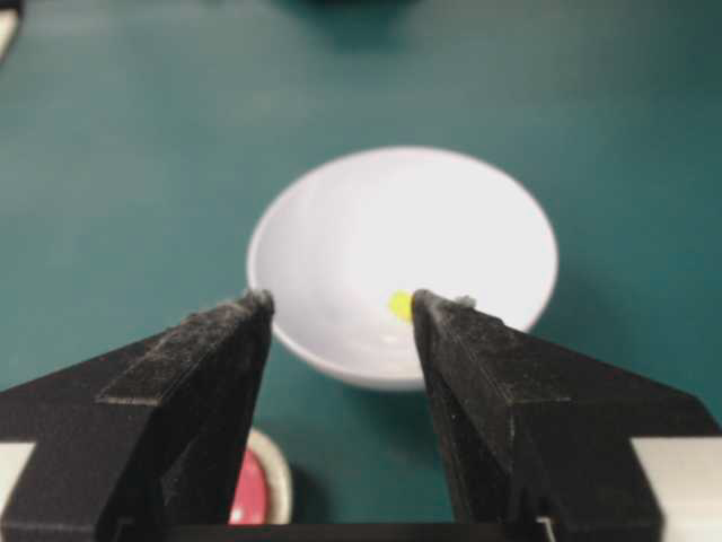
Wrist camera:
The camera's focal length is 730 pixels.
Input: Say which is nearer to the lens: the point at (x=593, y=524) or the point at (x=80, y=290). Use a full sentence.
Output: For the point at (x=593, y=524) versus the point at (x=80, y=290), closer to the camera is the point at (x=593, y=524).
Input: Relative to the camera, is the point at (x=366, y=40) farther off than the point at (x=397, y=353)? Write 1 for yes and 0 for no.
Output: 1
Input: Report the point-to-point distance between the point at (x=646, y=335) and the point at (x=463, y=470). Use a full sentence.
Output: The point at (x=646, y=335) and the point at (x=463, y=470) are 321mm apart.
Input: Estimate how far the point at (x=593, y=524) lies from the point at (x=366, y=40) in the physical scene. Use a full sentence.
Output: Measured point to point, the point at (x=366, y=40) and the point at (x=593, y=524) are 592mm apart.
Input: Find the distance between the point at (x=463, y=470) and the camera. Use a full sentence.
Output: Measured from the camera, the point at (x=463, y=470) is 120mm away.
Input: What is the distance between the camera and the point at (x=646, y=335)? Use a full sentence.
Output: The point at (x=646, y=335) lies at roughly 407mm from the camera.
